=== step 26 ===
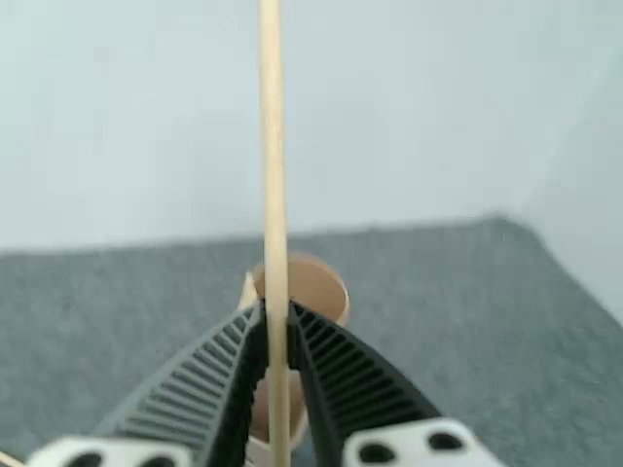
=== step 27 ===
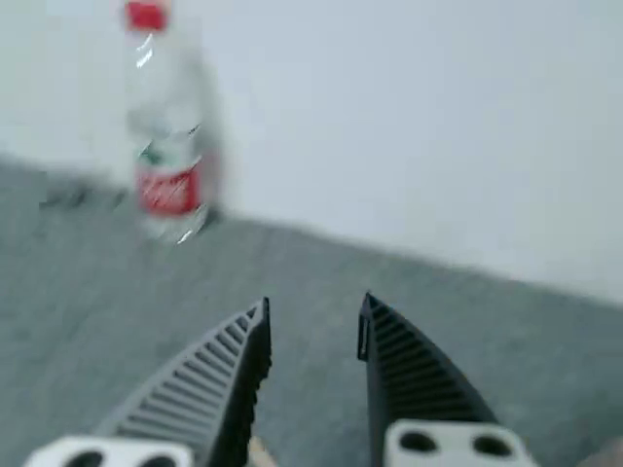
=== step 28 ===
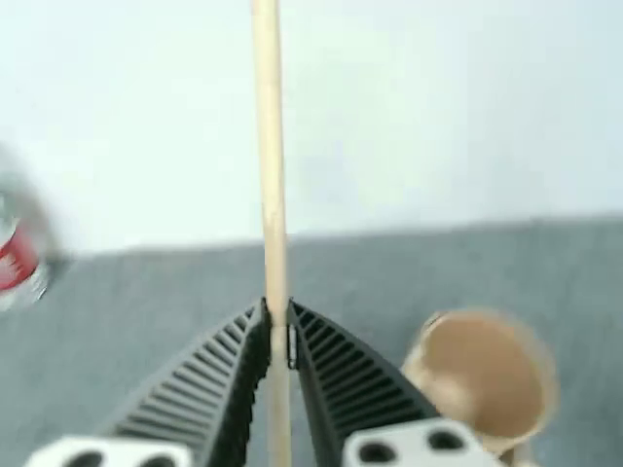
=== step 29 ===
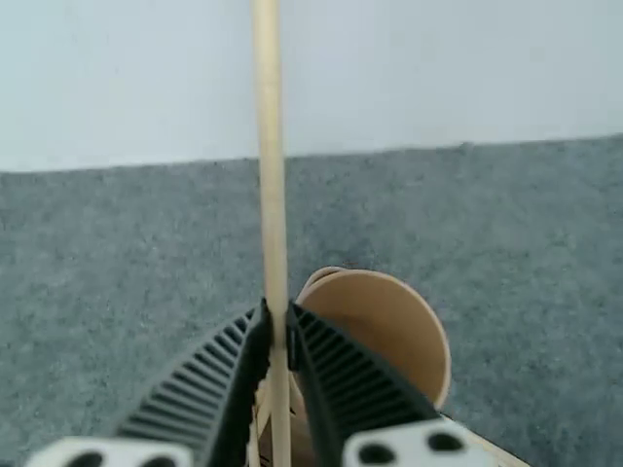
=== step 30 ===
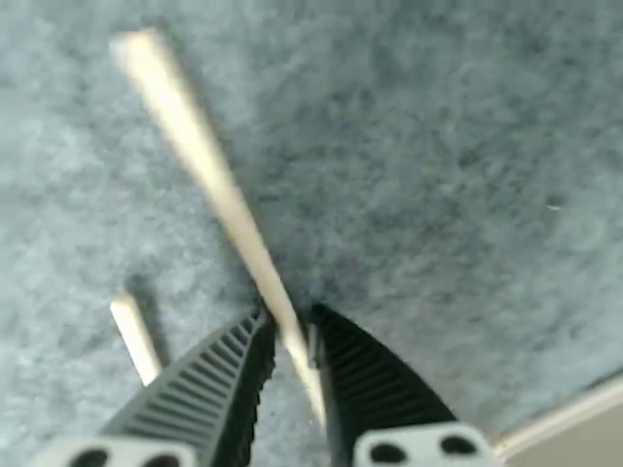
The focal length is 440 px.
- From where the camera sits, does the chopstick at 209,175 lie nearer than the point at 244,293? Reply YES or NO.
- YES
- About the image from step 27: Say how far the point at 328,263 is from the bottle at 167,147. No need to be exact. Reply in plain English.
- My estimate is 19 cm.
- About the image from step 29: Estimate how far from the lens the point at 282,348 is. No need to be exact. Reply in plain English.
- I'd say 12 cm.
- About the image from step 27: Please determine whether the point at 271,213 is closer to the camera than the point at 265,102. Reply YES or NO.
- NO
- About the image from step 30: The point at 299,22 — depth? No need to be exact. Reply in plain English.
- Looks like 9 cm.
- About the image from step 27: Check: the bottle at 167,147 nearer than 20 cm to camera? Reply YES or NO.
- NO
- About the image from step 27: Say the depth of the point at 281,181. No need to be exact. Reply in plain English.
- It's roughly 47 cm from the lens.
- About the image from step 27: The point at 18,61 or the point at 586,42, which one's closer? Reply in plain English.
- The point at 586,42 is the nearer one.
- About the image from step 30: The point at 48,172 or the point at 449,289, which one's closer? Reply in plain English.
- The point at 48,172 is nearer.
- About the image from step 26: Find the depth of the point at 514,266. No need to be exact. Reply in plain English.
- Maybe 67 cm.
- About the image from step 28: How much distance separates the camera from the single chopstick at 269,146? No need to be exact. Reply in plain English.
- The depth is 11 cm.
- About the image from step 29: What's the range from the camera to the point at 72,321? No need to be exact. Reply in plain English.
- 31 cm, roughly.
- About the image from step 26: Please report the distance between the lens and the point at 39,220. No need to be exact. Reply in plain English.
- Estimated at 53 cm.
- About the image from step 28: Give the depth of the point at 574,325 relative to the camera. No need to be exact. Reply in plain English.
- About 47 cm.
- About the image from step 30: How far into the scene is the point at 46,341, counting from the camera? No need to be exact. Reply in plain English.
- Looks like 14 cm.
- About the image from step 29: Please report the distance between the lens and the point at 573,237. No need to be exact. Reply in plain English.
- Depth: 45 cm.
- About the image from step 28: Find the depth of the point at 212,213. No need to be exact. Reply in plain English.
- Approximately 51 cm.
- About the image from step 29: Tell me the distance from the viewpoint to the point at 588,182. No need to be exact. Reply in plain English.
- Estimated at 48 cm.
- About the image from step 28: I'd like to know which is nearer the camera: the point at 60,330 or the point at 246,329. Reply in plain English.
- The closer one is the point at 246,329.
